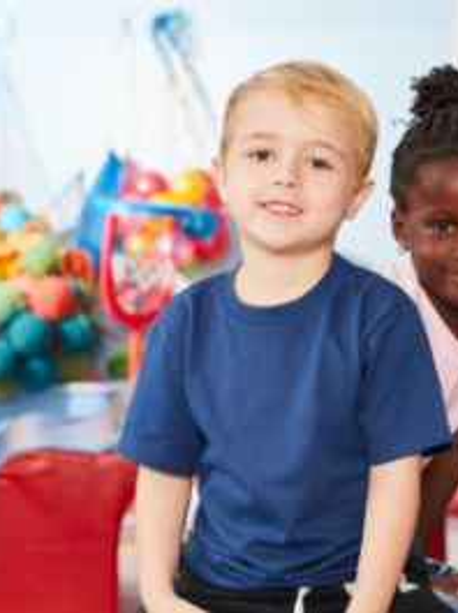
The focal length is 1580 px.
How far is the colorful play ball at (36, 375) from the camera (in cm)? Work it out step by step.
Edge pixels: (20, 374), (57, 374)
Actual size ≈ 12.1 cm
Size in the image = 57 - 20 = 37 px
Depth = focal length × actual size / size in the image = 1580 × 12.1 / 37 = 516.7 cm
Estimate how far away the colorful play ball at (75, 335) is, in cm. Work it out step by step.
Edge pixels: (56, 332), (100, 332)
Actual size ≈ 14.8 cm
Size in the image = 100 - 56 = 44 px
Depth = focal length × actual size / size in the image = 1580 × 14.8 / 44 = 531.5 cm
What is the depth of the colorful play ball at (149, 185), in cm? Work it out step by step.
Edge pixels: (126, 184), (168, 184)
Actual size ≈ 13.8 cm
Size in the image = 168 - 126 = 42 px
Depth = focal length × actual size / size in the image = 1580 × 13.8 / 42 = 519.1 cm
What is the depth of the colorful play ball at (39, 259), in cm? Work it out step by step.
Edge pixels: (20, 256), (58, 256)
Actual size ≈ 12.5 cm
Size in the image = 58 - 20 = 38 px
Depth = focal length × actual size / size in the image = 1580 × 12.5 / 38 = 519.7 cm
